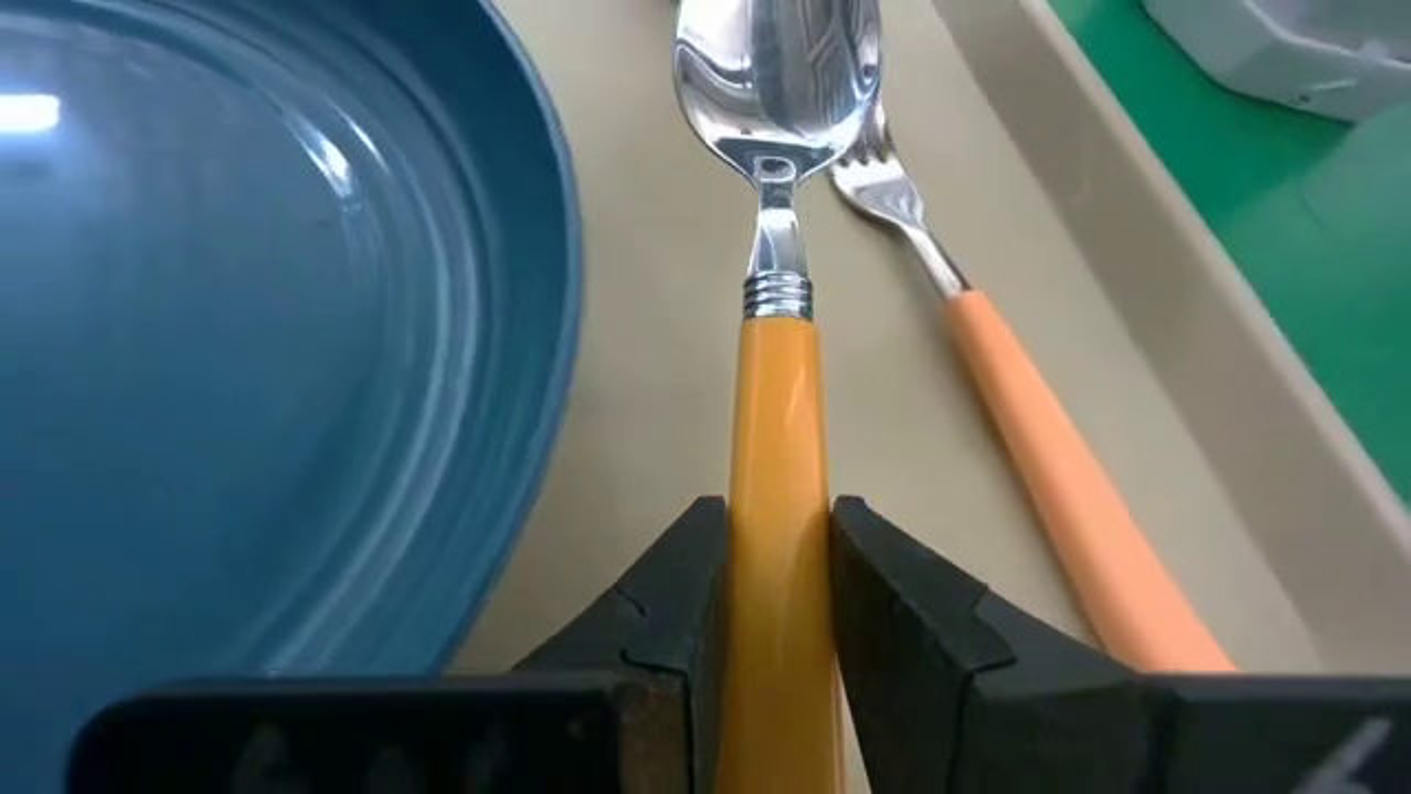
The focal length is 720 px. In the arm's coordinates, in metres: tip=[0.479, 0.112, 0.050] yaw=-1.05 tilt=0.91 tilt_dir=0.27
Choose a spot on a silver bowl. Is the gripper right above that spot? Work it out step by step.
Silver bowl: pixel (777, 65)
Where the gripper would land: (778, 528)
Offset right in the picture ≈ -0.004 m
Offset up in the picture ≈ 0.086 m
Picture right, in the arm's axes = (cos(yaw), sin(yaw)) = (cos(-1.05), sin(-1.05)) = (0.498, -0.867)
Picture up, in the arm's axes = (-sin(yaw), cos(yaw)) = (0.867, 0.498)
Move = offset right · picture right + offset up · picture up = -0.004 · (0.498, -0.867) + 0.086 · (0.867, 0.498) = (0.073, 0.046) m
New position = tip + move = (0.479, 0.112) + (0.073, 0.046) = (0.552, 0.158) m
Length of the move = √(0.073² + 0.046²) = 0.086 m
Lined up (within 0.02 m)? 0.086 ≥ 0.02, so no
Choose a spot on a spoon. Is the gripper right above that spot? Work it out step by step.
Spoon: pixel (777, 331)
Where the gripper would land: (778, 528)
Offset right in the picture ≈ -0.003 m
Offset up in the picture ≈ 0.028 m
Picture right, in the arm's axes = (cos(yaw), sin(yaw)) = (cos(-1.05), sin(-1.05)) = (0.498, -0.867)
Picture up, in the arm's axes = (-sin(yaw), cos(yaw)) = (0.867, 0.498)
Move = offset right · picture right + offset up · picture up = -0.003 · (0.498, -0.867) + 0.028 · (0.867, 0.498) = (0.023, 0.017) m
New position = tip + move = (0.479, 0.112) + (0.023, 0.017) = (0.502, 0.129) m
Length of the move = √(0.023² + 0.017²) = 0.029 m
Lined up (within 0.02 m)? 0.029 ≥ 0.02, so no
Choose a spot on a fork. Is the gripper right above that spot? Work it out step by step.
Fork: pixel (1037, 451)
Where the gripper would land: (778, 528)
Offset right in the picture ≈ 0.072 m
Offset up in the picture ≈ 0.033 m
Picture right, in the arm's axes = (cos(yaw), sin(yaw)) = (cos(-1.05), sin(-1.05)) = (0.498, -0.867)
Picture up, in the arm's axes = (-sin(yaw), cos(yaw)) = (0.867, 0.498)
Move = offset right · picture right + offset up · picture up = 0.072 · (0.498, -0.867) + 0.033 · (0.867, 0.498) = (0.064, -0.046) m
New position = tip + move = (0.479, 0.112) + (0.064, -0.046) = (0.543, 0.066) m
Length of the move = √(0.064² + (-0.046)²) = 0.079 m
Lined up (within 0.02 m)? 0.079 ≥ 0.02, so no
